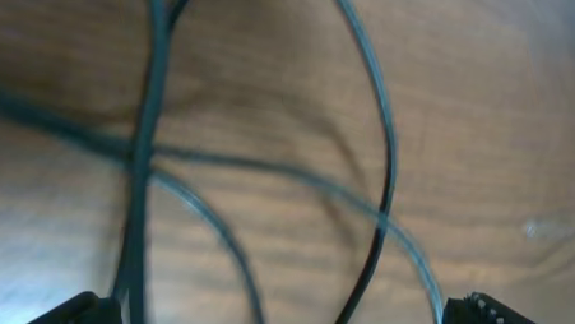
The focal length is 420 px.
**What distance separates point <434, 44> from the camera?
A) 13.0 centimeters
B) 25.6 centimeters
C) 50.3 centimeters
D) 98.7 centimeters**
B) 25.6 centimeters

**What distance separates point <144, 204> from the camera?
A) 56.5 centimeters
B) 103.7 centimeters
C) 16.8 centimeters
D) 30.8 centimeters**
C) 16.8 centimeters

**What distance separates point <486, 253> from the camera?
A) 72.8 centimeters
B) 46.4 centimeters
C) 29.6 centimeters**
C) 29.6 centimeters

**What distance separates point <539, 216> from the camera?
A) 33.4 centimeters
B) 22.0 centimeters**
A) 33.4 centimeters

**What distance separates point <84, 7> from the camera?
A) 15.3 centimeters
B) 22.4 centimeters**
A) 15.3 centimeters

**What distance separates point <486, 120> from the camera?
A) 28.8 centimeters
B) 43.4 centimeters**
A) 28.8 centimeters

